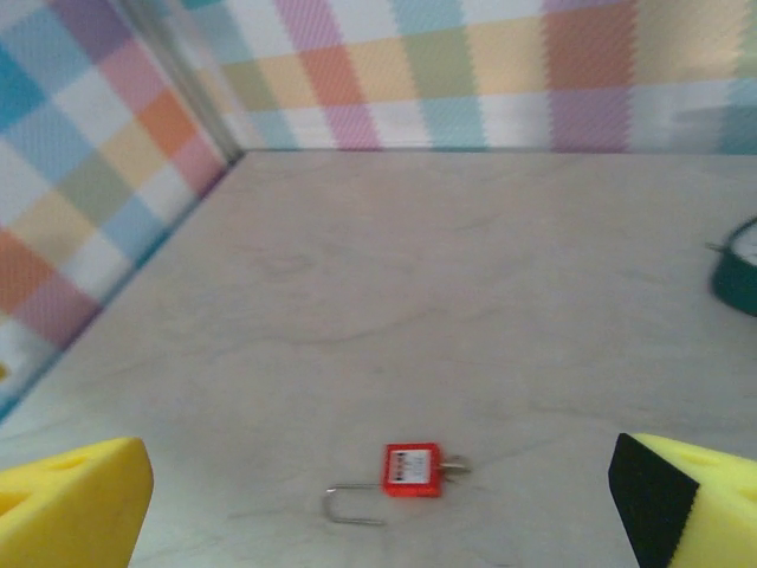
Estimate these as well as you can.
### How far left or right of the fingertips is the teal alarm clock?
right: 28.6 cm

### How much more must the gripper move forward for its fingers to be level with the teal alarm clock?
26.6 cm

